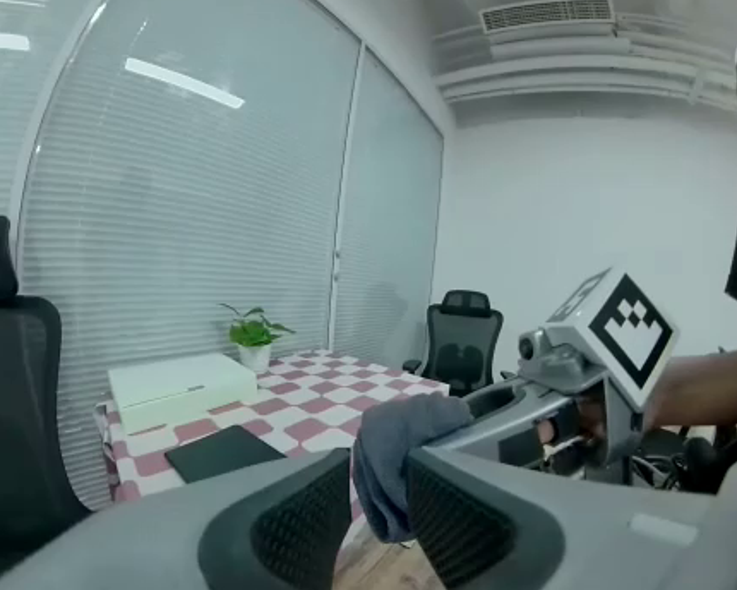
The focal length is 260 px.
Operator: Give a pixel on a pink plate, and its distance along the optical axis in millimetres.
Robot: No pink plate in view, so I can't say.
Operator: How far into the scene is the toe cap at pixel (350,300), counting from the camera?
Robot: I can't tell, because I don't see any toe cap.
Operator: Quick one: depth of the spot at (503,395)?
Robot: Along the camera's viewing axis, the spot at (503,395) is 177 mm out.
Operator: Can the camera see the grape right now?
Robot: no
